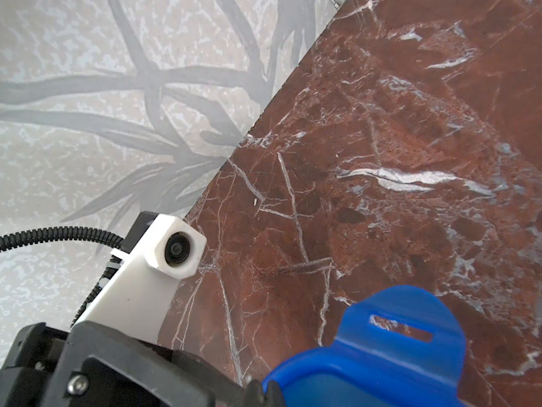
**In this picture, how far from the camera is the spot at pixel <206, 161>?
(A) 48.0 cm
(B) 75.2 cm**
A

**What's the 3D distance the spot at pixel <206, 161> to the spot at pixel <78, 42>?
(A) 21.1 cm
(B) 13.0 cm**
A

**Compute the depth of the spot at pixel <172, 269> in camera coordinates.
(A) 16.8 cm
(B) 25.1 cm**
A

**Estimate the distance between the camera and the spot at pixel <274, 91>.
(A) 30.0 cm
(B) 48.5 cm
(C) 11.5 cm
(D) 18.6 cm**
B

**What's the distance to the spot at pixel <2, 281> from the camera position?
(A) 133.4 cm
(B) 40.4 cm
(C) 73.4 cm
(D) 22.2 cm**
B

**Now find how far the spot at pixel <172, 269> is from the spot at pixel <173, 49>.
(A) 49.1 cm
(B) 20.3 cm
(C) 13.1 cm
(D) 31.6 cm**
D

